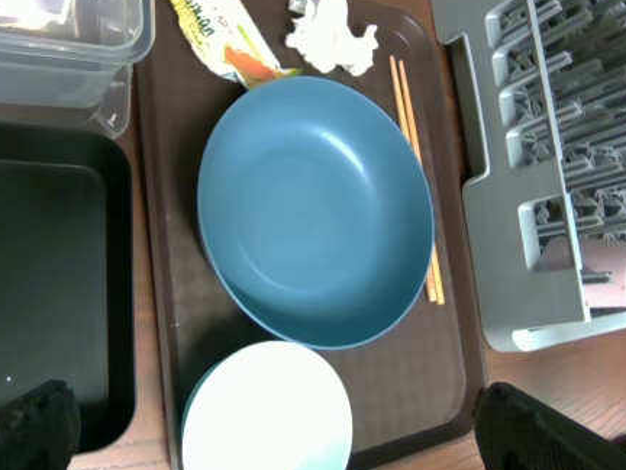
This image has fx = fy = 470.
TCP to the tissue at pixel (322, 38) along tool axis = 35.6 centimetres
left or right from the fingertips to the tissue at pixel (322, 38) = right
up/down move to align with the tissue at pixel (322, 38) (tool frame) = up by 5.2 centimetres
